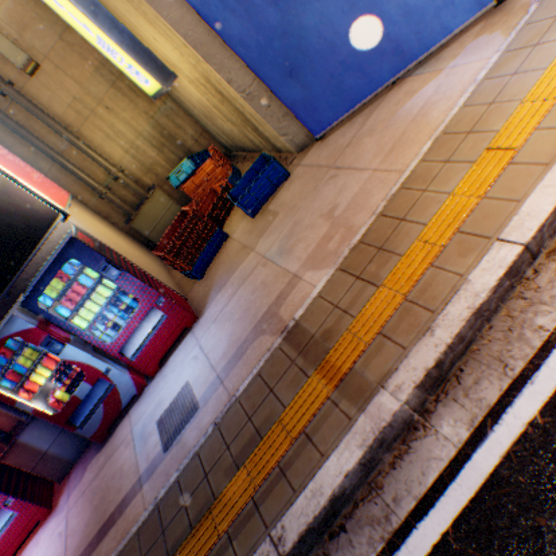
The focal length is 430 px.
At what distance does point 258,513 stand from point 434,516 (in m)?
1.37

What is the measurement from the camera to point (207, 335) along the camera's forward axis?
18.9 ft

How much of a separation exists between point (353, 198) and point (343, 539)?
3.47m

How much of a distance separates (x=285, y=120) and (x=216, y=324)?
10.9ft

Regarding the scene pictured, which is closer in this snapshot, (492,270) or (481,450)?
(481,450)

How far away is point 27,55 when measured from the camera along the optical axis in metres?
8.02

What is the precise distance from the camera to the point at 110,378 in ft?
19.4

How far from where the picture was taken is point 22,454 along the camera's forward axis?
613 centimetres

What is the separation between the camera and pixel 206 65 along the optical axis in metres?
6.25

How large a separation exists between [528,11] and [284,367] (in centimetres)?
446

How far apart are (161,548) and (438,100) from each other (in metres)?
5.47

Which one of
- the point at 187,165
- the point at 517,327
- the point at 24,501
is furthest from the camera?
the point at 187,165

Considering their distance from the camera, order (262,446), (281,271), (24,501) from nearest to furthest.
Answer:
(262,446)
(281,271)
(24,501)

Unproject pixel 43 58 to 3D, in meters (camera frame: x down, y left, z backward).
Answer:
(-4.32, 4.63, -8.24)

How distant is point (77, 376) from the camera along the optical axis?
581cm

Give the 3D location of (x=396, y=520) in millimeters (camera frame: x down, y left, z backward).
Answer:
(1567, -758, -2805)

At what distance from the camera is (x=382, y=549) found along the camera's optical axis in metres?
2.77

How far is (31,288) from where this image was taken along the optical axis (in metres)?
5.38

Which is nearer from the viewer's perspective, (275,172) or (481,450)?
(481,450)

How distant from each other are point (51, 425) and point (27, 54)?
6904mm

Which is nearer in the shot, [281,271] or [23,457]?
[281,271]

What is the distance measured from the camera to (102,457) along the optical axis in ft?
19.5

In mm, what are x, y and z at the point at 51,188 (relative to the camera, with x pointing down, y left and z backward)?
(-1512, 3851, -7062)
